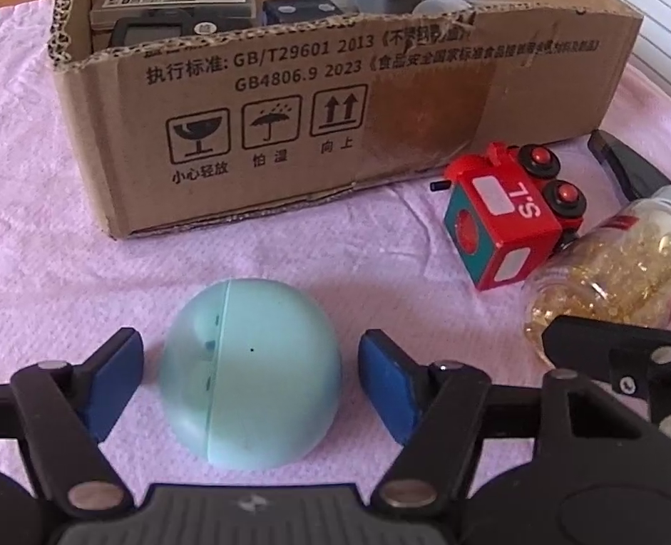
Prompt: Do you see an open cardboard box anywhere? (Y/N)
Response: Y

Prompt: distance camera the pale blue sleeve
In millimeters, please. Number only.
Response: not in view

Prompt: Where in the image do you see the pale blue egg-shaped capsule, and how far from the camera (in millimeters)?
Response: (252, 384), 127 millimeters

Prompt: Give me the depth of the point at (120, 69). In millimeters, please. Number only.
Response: 126

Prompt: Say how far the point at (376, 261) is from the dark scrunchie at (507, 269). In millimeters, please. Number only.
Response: not found

